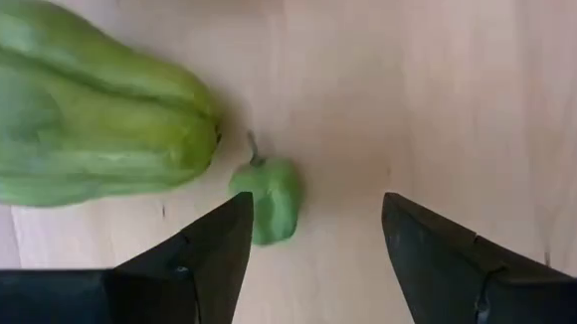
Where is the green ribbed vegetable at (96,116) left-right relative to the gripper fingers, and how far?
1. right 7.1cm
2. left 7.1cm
2
